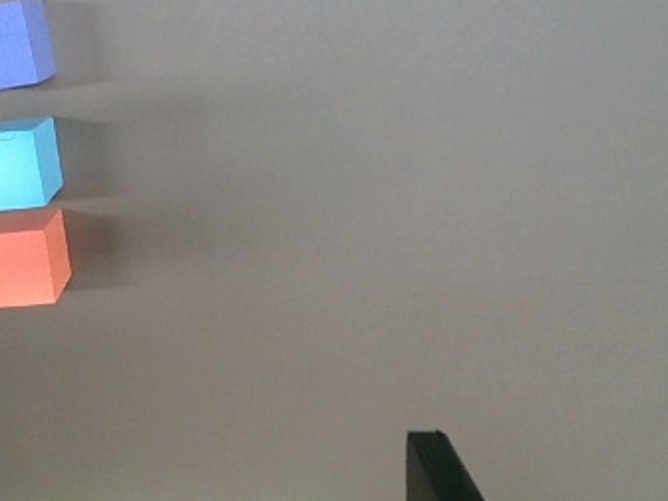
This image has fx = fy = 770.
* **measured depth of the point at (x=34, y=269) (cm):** 57.8
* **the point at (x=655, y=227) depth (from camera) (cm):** 67.8
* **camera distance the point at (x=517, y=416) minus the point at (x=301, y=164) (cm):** 10.0
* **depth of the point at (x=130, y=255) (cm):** 63.9
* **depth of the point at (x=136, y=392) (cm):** 68.4
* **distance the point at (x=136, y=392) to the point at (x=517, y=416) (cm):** 34.0
